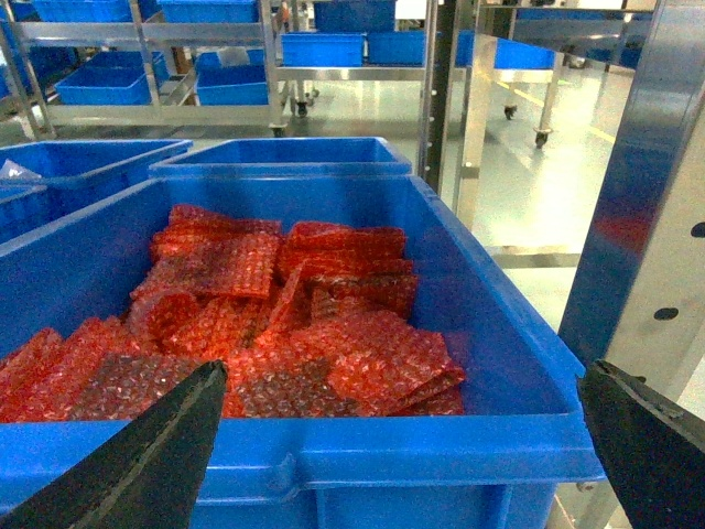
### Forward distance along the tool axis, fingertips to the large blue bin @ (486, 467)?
0.016 metres

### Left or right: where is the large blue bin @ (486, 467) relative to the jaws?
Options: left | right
right

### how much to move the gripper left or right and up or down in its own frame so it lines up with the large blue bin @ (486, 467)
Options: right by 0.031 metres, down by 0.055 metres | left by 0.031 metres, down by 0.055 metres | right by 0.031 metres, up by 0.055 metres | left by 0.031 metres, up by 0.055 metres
right by 0.031 metres, down by 0.055 metres

